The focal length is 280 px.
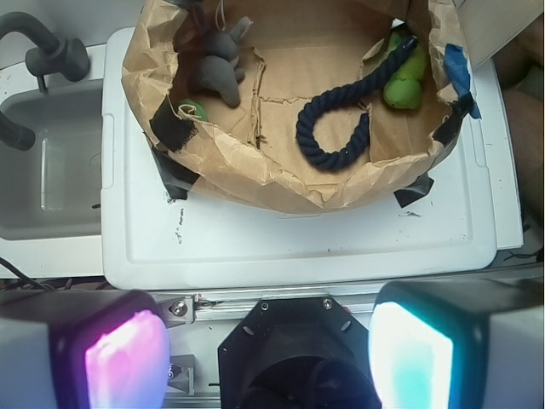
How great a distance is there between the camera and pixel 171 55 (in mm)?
200

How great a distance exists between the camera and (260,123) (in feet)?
0.94

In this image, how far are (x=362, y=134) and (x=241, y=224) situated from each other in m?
0.15

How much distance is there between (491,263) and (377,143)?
0.17 meters

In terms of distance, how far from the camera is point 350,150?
0.892ft

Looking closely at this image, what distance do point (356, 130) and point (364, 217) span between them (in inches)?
3.40

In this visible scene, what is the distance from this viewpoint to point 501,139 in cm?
28.2

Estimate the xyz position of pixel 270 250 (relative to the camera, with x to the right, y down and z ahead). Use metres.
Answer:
(0.011, 0.040, 0.274)

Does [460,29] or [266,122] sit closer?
[460,29]

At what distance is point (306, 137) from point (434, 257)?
0.573 feet

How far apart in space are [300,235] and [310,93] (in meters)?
0.15

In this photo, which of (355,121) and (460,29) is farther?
(355,121)

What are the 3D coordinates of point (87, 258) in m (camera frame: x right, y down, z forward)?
(-0.174, 0.051, 0.277)

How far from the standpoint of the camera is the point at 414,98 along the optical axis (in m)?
0.26

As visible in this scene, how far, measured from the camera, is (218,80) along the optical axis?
0.875 feet

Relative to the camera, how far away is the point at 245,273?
0.890ft

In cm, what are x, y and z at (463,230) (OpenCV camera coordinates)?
(20.8, 2.2, 27.4)

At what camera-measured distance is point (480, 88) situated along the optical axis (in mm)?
286

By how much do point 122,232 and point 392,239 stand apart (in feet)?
0.88

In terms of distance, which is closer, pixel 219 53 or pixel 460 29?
pixel 460 29

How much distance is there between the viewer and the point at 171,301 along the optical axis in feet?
0.87
